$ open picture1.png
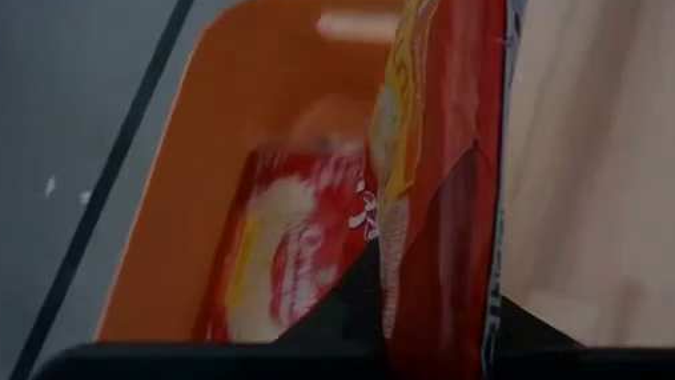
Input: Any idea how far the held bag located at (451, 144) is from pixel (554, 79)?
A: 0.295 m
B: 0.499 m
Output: A
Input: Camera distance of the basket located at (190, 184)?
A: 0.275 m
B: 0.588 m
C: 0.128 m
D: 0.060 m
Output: A
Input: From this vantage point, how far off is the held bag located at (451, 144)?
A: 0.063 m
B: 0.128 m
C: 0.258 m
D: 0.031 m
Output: A
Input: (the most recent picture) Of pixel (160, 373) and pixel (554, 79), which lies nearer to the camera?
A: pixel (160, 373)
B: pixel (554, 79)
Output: A
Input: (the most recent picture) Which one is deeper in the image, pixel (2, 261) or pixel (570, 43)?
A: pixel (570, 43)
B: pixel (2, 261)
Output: B
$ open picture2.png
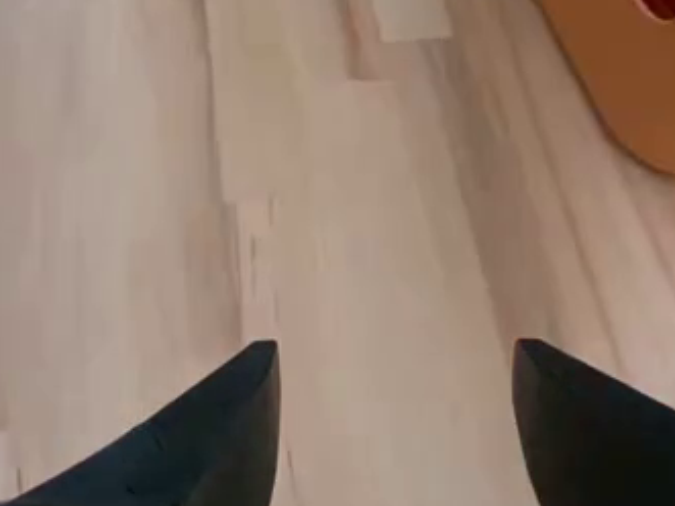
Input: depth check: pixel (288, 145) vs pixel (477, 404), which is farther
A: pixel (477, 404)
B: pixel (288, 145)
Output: B
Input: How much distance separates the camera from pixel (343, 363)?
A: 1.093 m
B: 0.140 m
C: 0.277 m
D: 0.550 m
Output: C
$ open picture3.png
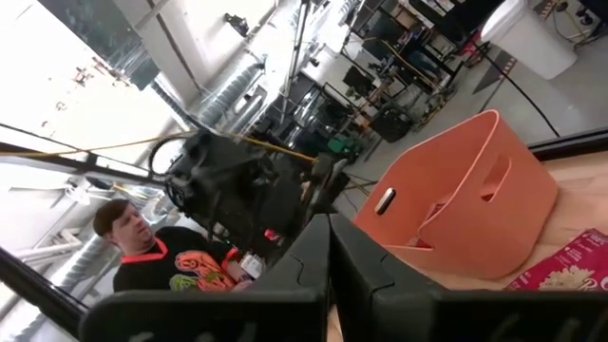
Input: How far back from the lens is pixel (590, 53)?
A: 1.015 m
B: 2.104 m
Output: B
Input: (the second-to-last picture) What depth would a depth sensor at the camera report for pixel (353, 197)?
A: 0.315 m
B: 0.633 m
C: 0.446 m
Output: A
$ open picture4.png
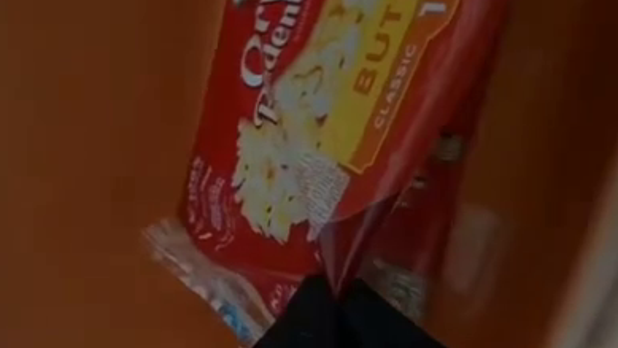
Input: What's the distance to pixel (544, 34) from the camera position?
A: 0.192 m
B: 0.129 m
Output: A
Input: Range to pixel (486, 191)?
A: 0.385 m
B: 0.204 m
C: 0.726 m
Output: B
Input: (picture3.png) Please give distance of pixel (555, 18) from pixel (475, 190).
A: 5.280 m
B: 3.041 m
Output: B
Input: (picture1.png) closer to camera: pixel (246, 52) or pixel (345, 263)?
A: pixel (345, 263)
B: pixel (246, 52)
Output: A
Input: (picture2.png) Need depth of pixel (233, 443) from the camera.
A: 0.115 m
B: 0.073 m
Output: B
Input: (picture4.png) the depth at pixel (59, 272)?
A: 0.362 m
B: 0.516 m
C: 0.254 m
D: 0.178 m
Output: D
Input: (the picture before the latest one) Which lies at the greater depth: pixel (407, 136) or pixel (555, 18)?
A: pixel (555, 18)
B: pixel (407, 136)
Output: B
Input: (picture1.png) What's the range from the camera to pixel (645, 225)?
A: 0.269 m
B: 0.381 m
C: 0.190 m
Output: A
